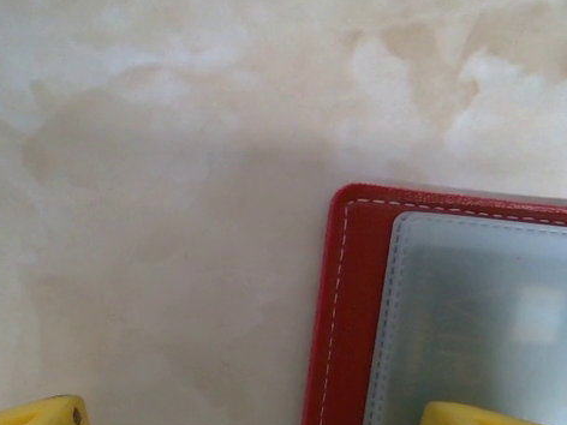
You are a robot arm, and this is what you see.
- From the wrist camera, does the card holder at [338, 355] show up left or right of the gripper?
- right
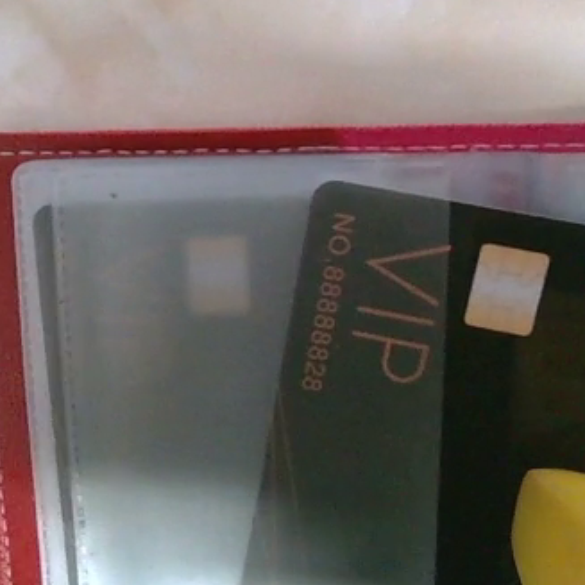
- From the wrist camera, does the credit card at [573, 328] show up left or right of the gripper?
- right
